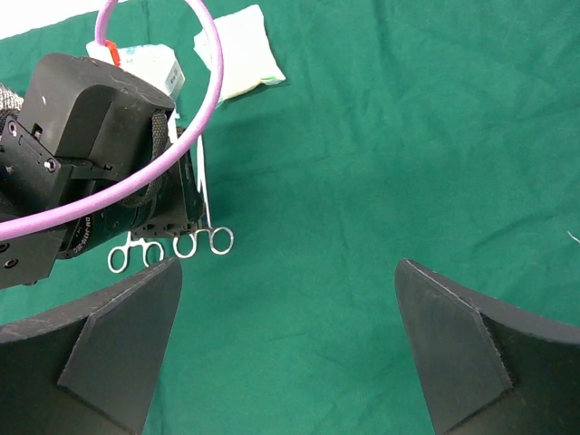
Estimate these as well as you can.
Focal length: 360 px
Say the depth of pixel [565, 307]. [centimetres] 32.7 cm
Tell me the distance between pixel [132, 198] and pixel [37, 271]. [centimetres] 7.0 cm
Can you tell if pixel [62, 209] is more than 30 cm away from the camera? No
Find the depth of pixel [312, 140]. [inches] 16.0 in
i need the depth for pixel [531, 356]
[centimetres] 6.3 cm
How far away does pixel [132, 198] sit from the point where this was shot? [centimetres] 23.6 cm
